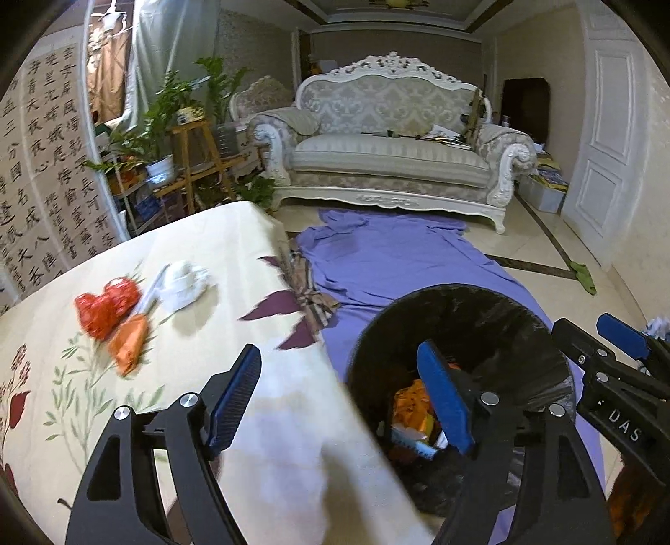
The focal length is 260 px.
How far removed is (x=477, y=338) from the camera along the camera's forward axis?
0.325 metres

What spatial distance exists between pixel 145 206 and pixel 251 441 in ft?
5.235

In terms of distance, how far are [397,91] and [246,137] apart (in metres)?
1.217

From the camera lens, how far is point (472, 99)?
57.44 inches

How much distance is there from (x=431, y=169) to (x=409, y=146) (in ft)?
0.630

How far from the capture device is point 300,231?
1496 mm

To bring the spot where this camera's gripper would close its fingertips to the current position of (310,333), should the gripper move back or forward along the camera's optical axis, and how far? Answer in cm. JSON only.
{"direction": "forward", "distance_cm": 5.1}

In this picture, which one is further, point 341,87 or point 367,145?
point 341,87

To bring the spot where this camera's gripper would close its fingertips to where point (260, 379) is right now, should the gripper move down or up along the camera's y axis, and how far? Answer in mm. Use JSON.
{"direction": "down", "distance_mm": 28}

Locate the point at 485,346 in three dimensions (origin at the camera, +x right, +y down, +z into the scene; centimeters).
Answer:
(21.3, 9.3, 32.1)

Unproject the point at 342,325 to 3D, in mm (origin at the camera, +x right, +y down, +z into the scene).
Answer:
(16, 164, 960)

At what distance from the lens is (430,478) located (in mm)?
192

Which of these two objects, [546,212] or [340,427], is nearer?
[340,427]

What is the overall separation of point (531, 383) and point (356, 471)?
275 millimetres

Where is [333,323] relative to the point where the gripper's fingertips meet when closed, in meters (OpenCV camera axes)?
(-0.021, 0.122, 0.844)

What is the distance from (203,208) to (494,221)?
70.53 inches

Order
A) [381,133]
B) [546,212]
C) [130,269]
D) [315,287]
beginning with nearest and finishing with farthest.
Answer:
[130,269], [315,287], [381,133], [546,212]

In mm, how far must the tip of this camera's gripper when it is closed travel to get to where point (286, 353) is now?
52

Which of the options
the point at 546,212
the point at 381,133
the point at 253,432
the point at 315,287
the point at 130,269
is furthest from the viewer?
the point at 546,212

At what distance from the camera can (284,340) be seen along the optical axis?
0.574 ft

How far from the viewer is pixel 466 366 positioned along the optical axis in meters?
0.347

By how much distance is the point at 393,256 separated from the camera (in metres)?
1.269

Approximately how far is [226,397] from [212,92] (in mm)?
1485

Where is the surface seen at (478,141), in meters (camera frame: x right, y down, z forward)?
(0.940, -0.940, 1.348)

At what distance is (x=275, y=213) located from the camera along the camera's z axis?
5.568 ft

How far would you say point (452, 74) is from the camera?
10.090 ft

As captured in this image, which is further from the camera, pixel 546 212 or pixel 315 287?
pixel 546 212
